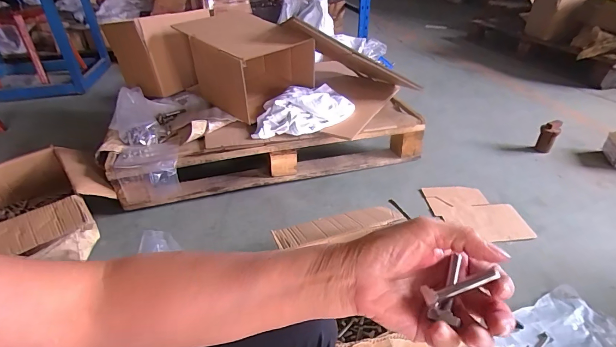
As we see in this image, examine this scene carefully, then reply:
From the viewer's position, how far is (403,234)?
9.78 inches

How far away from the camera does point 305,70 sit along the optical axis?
145.2 centimetres

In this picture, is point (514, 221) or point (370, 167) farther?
point (370, 167)

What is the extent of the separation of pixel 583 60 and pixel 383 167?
1664 millimetres

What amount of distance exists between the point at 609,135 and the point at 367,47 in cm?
148.4

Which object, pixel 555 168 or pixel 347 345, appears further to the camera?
pixel 555 168

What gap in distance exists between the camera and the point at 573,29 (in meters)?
2.182

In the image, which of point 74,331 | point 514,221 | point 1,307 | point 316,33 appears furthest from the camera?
point 316,33

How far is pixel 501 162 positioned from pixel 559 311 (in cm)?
69.1

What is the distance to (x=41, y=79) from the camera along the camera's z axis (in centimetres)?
216.7

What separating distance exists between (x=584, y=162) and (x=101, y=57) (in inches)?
110.64

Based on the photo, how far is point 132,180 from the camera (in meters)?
1.045

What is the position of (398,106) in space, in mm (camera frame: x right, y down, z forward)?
(372, -277, 1412)

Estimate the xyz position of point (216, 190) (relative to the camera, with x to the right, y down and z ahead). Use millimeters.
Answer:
(-316, 58, 1186)

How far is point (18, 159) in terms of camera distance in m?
1.118

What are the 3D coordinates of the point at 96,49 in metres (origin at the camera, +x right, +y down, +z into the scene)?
(-1.428, -0.836, 2.311)

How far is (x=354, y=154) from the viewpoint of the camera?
136.4 centimetres

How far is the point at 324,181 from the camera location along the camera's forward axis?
127.8 cm

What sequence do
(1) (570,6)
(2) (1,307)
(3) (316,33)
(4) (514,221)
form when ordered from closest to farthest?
(2) (1,307), (4) (514,221), (3) (316,33), (1) (570,6)

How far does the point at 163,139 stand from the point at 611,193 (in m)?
1.564

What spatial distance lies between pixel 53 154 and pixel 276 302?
120.6 cm

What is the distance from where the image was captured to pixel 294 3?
2.551 meters

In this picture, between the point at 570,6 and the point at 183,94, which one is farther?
the point at 570,6
